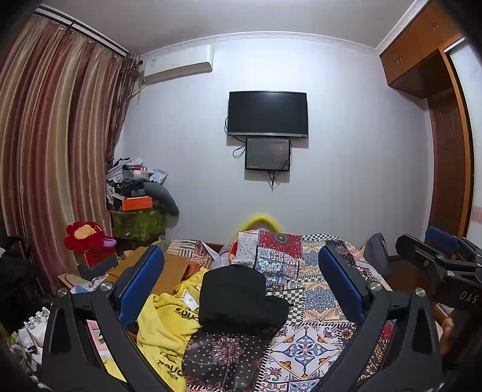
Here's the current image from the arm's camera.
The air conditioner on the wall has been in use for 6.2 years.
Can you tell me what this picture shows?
It shows a cluttered room seen past black and blue robotic gripper parts, with a patterned bedspread, piles of cloth, striped curtains and wall-mounted equipment.

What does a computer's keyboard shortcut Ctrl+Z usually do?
It usually undoes the last action.

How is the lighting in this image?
Dim and uneven indoors

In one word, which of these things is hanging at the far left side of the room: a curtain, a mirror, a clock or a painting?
Curtain

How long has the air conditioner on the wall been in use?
The air conditioner has been in use for 6.2 years.

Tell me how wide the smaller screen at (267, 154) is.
About 15.3 inches

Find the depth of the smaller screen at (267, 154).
About 62.0 inches

